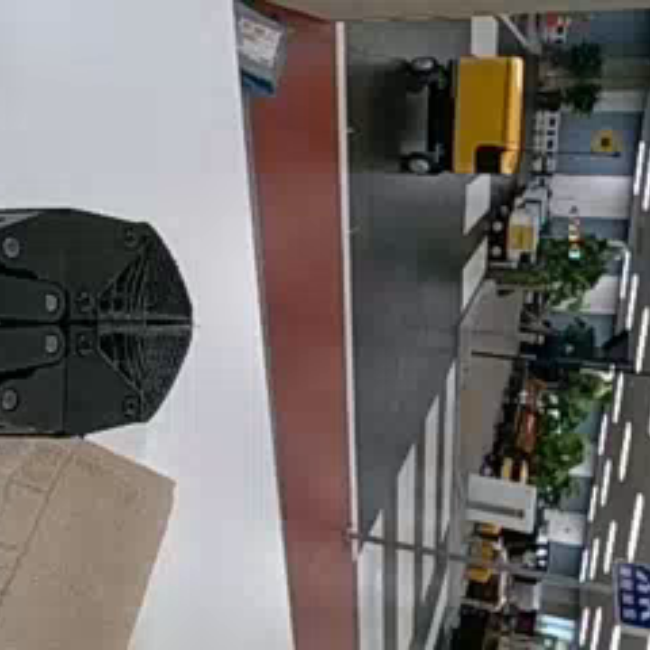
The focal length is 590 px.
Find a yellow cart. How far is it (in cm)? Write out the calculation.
Location: (488, 115)
Endpoints: (463, 60), (463, 171)
Span in the image = 171 - 60 = 111 px
Actual span ≈ 69.5 cm
Depth = focal length * actual span / span in the image = 590 * 69.5 / 111 = 369.4 cm
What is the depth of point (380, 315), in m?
3.873
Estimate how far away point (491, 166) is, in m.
3.861
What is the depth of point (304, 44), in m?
2.493
